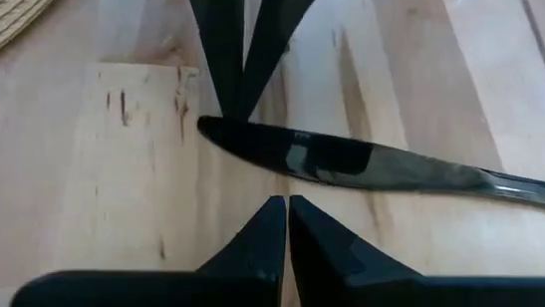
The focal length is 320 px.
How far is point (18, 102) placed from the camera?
11.0 cm

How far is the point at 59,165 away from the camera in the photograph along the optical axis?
105mm

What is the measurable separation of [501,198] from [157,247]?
13.1 cm

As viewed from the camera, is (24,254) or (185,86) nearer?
(24,254)

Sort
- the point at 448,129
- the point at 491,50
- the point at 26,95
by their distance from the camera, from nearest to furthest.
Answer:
the point at 26,95 < the point at 448,129 < the point at 491,50

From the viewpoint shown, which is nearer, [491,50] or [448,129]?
[448,129]

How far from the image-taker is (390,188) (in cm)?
11.9

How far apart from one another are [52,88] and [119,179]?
4.5cm

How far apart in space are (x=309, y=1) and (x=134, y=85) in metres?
0.073

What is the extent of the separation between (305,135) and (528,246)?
0.095 m

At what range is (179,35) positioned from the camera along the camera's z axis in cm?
13.5

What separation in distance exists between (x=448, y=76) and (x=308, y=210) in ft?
0.363

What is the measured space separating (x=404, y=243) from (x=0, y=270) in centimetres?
12.9

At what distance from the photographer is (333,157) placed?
118 mm

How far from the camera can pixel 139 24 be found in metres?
0.133

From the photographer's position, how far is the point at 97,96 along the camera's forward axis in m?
0.117

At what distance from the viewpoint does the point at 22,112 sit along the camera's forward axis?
109mm

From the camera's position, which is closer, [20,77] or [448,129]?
[20,77]

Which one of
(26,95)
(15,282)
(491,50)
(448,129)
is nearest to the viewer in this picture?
(15,282)

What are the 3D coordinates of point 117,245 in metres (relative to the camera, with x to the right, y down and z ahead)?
(-0.049, 0.029, 0.099)

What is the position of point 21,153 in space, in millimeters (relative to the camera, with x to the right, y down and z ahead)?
(-85, 0, 104)

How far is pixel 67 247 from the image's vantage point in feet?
0.315

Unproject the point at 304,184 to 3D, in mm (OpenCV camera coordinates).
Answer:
(11, 11, 117)
